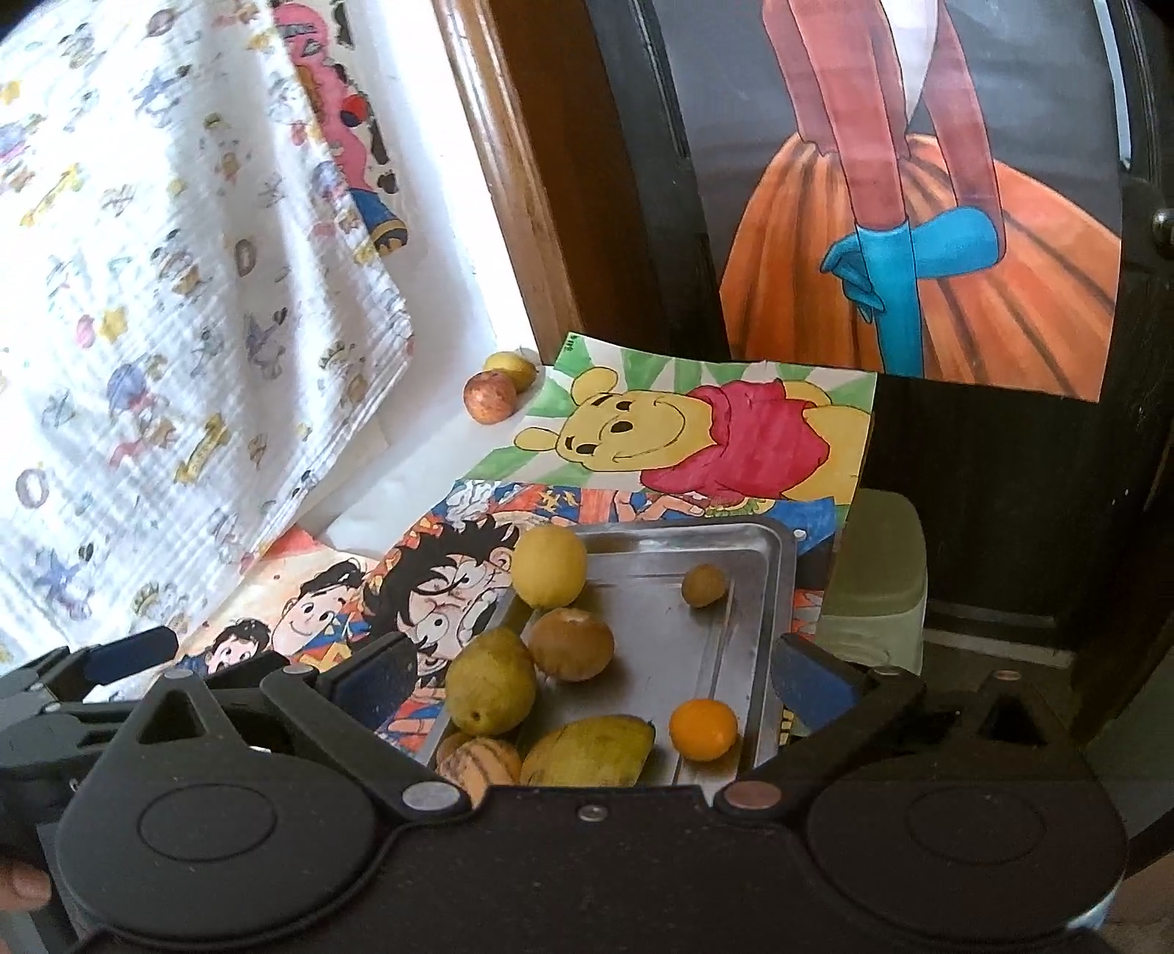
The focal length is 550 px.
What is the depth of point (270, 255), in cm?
42.2
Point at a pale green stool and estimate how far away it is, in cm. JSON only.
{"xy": [877, 580], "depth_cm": 62.8}
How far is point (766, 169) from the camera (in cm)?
58.6
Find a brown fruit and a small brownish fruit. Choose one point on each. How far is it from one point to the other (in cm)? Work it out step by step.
Brown fruit: pixel (570, 643), depth ≈ 30.5 cm
Small brownish fruit: pixel (704, 584), depth ≈ 33.0 cm
Gap in the image plane ≈ 8.7 cm
Depth gap = 33.0 - 30.5 = 2.5 cm
Straight-line distance = sqrt(gap in the image plane^2 + depth gap^2) = sqrt(8.7^2 + 2.5^2) = 9.1 cm
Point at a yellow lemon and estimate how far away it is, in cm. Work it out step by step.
Location: (549, 567)
Opposite edges: (511, 568), (587, 568)
Size in the image = 587 - 511 = 76 px
Actual size ≈ 5.1 cm
Depth = focal length * actual size / size in the image = 550 * 5.1 / 76 = 36.9 cm
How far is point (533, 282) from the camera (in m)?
0.629
